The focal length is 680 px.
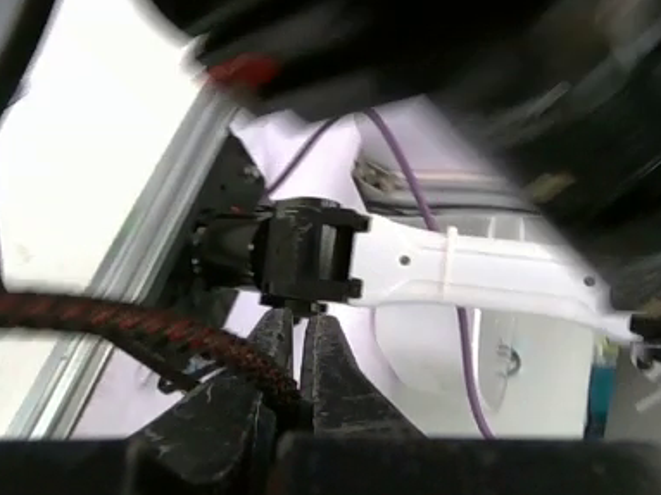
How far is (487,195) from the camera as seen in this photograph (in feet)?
2.688

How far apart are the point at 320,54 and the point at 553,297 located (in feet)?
1.180

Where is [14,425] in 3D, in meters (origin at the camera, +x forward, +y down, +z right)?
(0.406, 0.108, -0.191)

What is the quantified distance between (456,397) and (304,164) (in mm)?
416

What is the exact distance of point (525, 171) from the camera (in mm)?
140

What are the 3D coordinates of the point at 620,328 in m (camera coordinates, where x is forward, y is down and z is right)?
(0.421, 0.051, 0.181)

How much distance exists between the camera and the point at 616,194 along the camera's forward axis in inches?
5.59

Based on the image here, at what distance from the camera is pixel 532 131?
0.127m

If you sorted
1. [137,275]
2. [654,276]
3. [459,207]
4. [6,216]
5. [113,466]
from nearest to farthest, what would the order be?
[113,466] → [654,276] → [6,216] → [137,275] → [459,207]

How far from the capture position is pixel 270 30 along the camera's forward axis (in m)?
0.112

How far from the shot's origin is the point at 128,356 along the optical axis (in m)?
0.488

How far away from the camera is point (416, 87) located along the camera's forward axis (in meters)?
0.115

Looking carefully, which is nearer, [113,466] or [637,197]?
[113,466]

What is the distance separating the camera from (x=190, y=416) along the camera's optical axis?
0.284 ft

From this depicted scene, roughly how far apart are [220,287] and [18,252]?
0.190m

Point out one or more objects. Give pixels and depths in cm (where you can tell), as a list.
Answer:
- white arm link (478, 271): 45.5 cm
- braided dark cable (12, 311)

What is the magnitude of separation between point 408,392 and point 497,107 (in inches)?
40.19

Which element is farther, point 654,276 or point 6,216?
point 6,216
